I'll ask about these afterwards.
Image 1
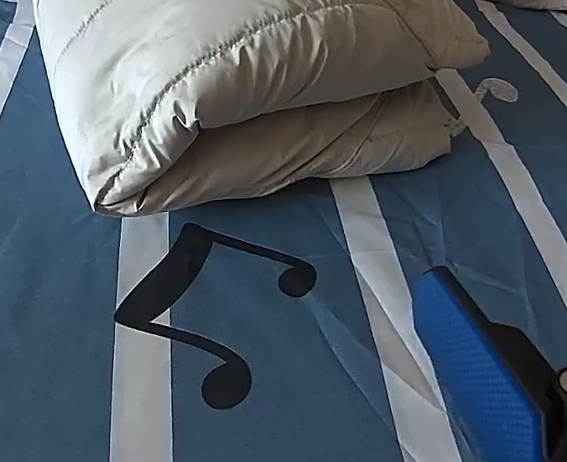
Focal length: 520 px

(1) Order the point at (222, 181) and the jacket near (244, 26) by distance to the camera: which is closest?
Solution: the jacket near (244, 26)
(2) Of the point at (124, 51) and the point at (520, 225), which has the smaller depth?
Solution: the point at (124, 51)
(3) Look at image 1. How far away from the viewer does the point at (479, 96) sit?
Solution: 425 millimeters
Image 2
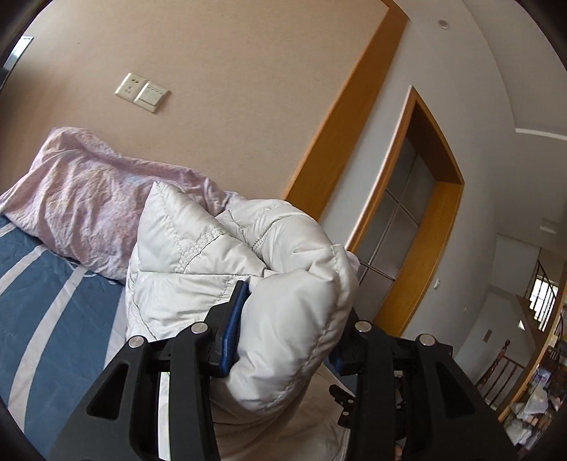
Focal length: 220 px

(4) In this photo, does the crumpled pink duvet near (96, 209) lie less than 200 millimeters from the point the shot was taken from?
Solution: no
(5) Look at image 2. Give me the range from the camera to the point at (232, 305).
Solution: 88 millimeters
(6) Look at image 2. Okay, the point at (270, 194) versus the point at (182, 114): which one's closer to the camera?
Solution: the point at (182, 114)
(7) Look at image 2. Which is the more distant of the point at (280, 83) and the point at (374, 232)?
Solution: the point at (374, 232)
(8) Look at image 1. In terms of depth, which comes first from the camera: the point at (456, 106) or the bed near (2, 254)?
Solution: the bed near (2, 254)
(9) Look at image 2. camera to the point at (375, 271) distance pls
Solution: 1466 millimeters
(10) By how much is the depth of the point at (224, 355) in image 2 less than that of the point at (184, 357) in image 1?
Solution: 183 millimeters
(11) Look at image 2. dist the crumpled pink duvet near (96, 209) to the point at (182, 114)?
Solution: 372 millimeters
